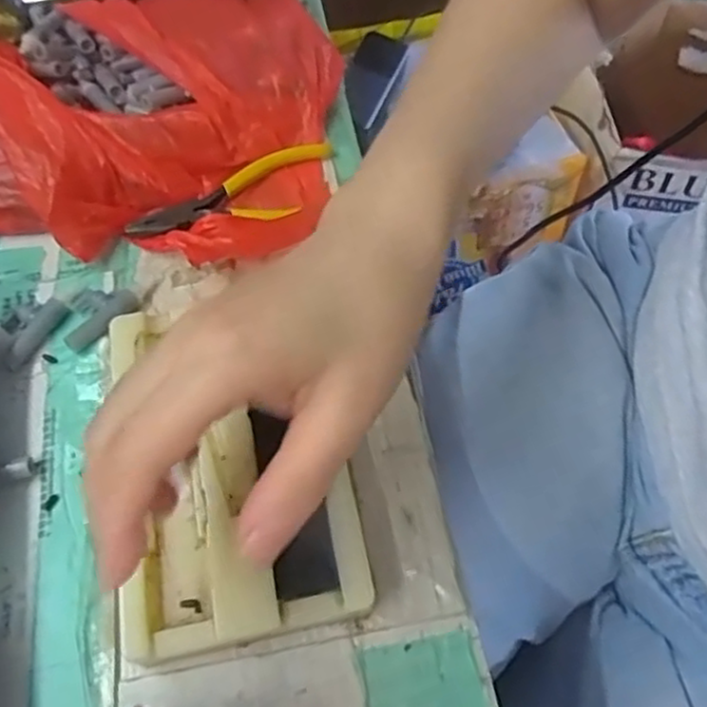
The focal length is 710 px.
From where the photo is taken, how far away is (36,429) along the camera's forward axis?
1.018 ft

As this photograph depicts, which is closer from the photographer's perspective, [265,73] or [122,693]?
[122,693]

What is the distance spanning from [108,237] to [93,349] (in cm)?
6.2

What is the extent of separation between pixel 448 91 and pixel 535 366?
153mm

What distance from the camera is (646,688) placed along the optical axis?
0.35 metres

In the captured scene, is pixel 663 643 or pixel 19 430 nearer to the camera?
pixel 19 430

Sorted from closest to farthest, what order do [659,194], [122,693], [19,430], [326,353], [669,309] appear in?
1. [326,353]
2. [122,693]
3. [19,430]
4. [669,309]
5. [659,194]

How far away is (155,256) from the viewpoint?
1.157ft

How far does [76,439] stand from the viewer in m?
0.31

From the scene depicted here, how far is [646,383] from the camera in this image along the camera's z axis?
350 millimetres

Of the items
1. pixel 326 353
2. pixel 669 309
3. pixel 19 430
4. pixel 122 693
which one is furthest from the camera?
pixel 669 309

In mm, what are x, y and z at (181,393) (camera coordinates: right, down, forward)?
(-47, 10, 195)

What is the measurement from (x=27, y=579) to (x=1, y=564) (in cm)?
1.3

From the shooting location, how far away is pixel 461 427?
34.1 cm

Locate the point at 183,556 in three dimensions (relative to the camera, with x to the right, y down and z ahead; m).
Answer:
(-0.064, 0.076, 0.277)

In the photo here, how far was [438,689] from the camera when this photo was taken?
0.872 ft

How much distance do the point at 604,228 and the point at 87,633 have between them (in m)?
0.35

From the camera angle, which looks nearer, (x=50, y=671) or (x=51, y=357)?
(x=50, y=671)

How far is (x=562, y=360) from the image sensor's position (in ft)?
1.21

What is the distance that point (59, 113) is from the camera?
338 millimetres

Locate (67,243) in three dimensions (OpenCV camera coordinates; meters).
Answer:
(-0.137, -0.053, 0.336)

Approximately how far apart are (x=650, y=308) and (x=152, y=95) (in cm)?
28.8

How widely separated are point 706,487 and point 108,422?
0.772 ft
